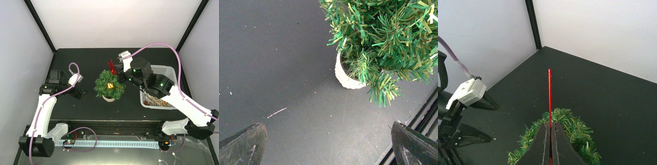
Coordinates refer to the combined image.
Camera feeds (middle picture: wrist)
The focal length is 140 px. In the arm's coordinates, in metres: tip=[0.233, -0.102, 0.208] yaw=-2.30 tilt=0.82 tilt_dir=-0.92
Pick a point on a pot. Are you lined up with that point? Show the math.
Pot: at (346, 78)
Where the gripper would land, going straight down: (311, 132)
Offset right in the picture ≈ 0.063 m
Offset up in the picture ≈ 0.104 m
Picture right, in the arm's axes = (cos(yaw), sin(yaw)) = (cos(-2.30), sin(-2.30)) = (-0.666, -0.746)
Picture up, in the arm's axes = (-sin(yaw), cos(yaw)) = (0.746, -0.666)
Move = offset right · picture right + offset up · picture up = 0.063 · (-0.666, -0.746) + 0.104 · (0.746, -0.666) = (0.036, -0.116) m
Goal = tip + move = (0.233, -0.102) + (0.036, -0.116) = (0.269, -0.218) m
Length of the move = √(0.036² + (-0.116)²) = 0.121 m
Lined up (within 0.02 m)? 0.121 ≥ 0.02, so no
